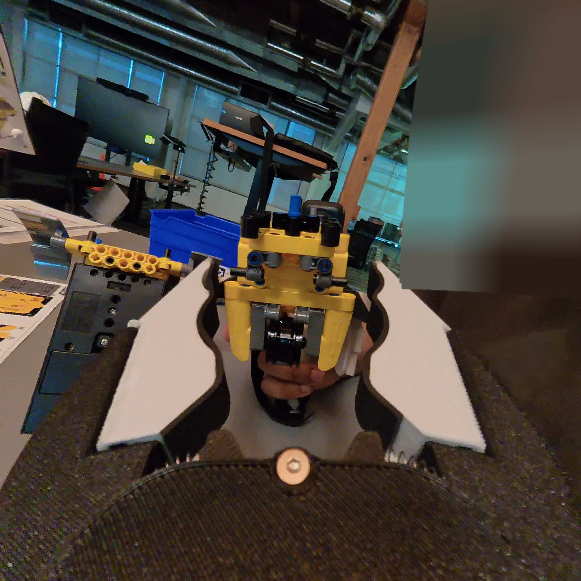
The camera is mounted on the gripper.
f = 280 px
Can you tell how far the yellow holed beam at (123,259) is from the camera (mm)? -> 197 mm.
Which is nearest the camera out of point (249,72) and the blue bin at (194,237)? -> The blue bin at (194,237).
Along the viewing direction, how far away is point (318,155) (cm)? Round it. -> 167 cm.
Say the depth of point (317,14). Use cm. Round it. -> 340 cm.
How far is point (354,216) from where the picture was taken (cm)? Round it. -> 330 cm.
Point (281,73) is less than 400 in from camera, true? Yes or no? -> Yes.
